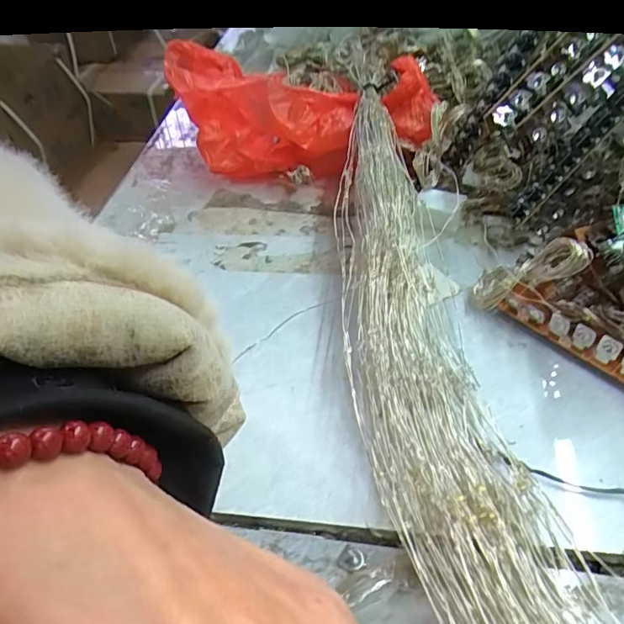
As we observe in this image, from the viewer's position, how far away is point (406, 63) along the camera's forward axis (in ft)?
0.911

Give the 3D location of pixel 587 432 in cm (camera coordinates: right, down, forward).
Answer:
(9.9, 4.3, 18.7)

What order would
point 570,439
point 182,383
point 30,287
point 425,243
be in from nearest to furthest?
point 30,287
point 182,383
point 570,439
point 425,243

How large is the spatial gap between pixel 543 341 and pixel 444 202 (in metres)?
0.089

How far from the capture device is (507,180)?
251 millimetres

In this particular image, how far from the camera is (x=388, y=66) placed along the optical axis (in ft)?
0.943

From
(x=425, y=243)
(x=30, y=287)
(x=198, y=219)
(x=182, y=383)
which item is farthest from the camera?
(x=198, y=219)

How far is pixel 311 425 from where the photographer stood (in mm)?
199

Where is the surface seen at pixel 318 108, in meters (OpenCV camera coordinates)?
(0.003, -0.112, 0.287)

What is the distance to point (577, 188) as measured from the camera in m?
0.220

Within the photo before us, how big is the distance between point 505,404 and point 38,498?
0.524 feet

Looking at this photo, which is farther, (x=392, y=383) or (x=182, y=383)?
(x=392, y=383)

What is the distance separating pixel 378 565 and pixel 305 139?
21.6 cm

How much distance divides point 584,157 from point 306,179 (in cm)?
13.8

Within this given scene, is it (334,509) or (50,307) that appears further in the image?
(334,509)

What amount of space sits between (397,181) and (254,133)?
0.112m

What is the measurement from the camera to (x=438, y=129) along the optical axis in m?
0.276

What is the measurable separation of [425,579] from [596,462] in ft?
0.244

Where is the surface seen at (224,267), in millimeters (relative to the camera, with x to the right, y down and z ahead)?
(-45, -23, 270)

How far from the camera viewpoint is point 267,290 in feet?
0.838

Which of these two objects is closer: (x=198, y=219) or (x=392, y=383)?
(x=392, y=383)

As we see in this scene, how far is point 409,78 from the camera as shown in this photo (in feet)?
0.905

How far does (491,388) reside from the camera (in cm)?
20.1
